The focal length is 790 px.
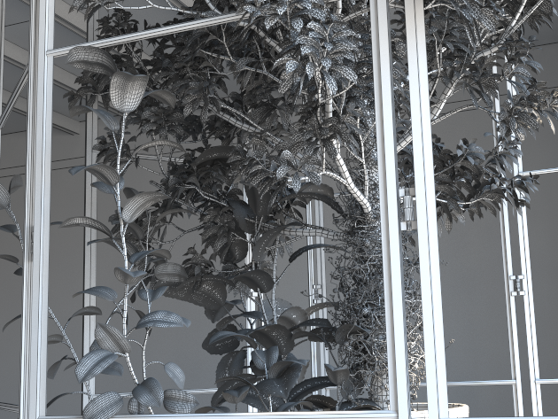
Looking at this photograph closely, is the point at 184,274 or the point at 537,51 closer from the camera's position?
the point at 184,274

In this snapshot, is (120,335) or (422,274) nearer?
(422,274)

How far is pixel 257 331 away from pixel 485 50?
4.34 ft

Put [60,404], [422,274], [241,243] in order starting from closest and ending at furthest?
[422,274]
[241,243]
[60,404]

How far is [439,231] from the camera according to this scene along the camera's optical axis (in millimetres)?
3569

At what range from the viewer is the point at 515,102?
2.48m

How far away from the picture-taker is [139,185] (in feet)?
30.7

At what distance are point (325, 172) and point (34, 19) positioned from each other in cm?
105

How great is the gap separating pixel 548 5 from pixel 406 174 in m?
1.11

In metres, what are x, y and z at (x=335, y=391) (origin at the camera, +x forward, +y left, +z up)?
(7.99, -0.58, -1.87)

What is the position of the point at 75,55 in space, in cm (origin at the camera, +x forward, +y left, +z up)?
(228, 57, 44)

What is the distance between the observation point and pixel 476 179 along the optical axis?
3335 millimetres

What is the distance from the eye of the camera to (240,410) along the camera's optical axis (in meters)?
8.37

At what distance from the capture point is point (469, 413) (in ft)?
24.3

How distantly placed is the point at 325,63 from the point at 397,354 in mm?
759

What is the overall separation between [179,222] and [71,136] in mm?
1948

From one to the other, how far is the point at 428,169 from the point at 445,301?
5.96m

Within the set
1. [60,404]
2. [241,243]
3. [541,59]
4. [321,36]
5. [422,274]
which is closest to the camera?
[422,274]

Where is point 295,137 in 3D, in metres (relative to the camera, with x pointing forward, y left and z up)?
(2.43, -0.05, 0.22)

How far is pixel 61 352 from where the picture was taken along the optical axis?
30.9 ft

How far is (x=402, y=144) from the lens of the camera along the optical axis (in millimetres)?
2907

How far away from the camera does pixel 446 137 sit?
7979 mm
